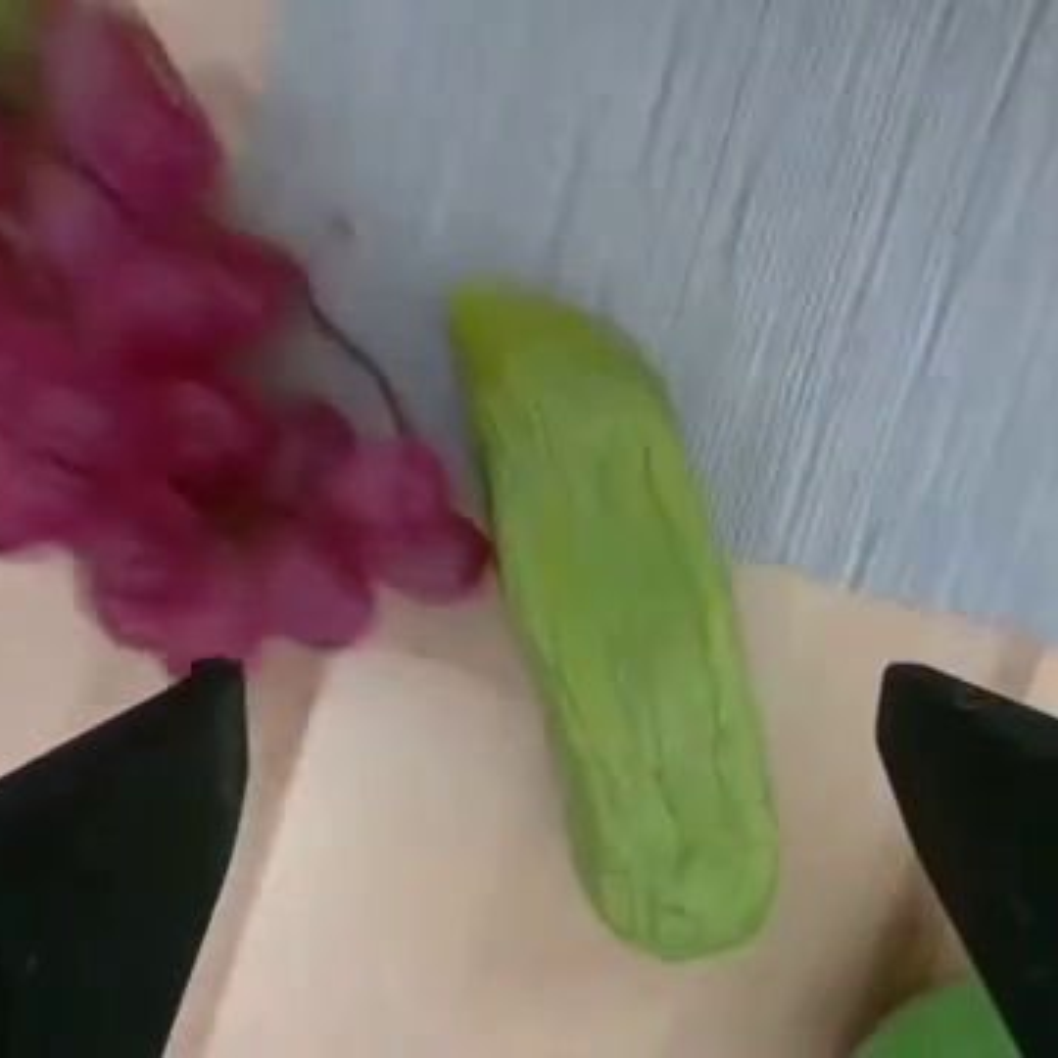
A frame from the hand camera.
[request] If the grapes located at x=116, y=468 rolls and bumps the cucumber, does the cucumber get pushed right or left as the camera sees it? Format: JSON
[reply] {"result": "right"}
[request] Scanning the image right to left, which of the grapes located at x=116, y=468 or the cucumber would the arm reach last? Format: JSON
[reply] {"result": "the grapes"}
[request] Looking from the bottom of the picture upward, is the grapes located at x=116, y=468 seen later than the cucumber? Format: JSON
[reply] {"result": "yes"}
